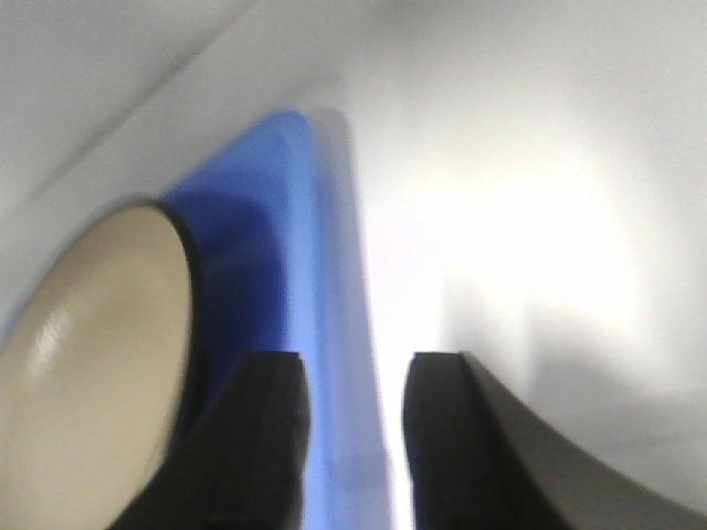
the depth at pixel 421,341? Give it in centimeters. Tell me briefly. Pixel 421,341 lies at roughly 22.8 cm from the camera.
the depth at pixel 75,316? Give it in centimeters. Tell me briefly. Pixel 75,316 lies at roughly 34.1 cm from the camera.
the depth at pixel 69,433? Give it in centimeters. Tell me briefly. Pixel 69,433 lies at roughly 29.6 cm from the camera.
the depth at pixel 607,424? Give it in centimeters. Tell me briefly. Pixel 607,424 lies at roughly 17.4 cm from the camera.
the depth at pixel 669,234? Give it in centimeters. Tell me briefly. Pixel 669,234 lies at roughly 18.3 cm from the camera.
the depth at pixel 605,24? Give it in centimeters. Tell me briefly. Pixel 605,24 lies at roughly 23.0 cm from the camera.
